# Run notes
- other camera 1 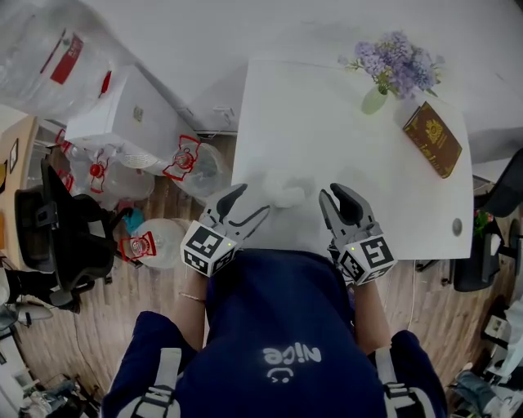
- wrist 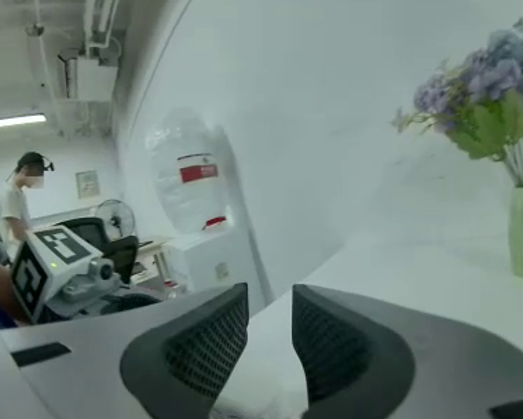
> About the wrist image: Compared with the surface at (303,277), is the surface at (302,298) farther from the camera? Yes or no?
No.
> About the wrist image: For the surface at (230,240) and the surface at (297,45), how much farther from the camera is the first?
~0.332m.
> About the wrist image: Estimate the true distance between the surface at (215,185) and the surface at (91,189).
~4.574m.
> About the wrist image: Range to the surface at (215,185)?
~0.852m.
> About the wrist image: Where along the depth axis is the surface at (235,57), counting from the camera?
~0.709m.
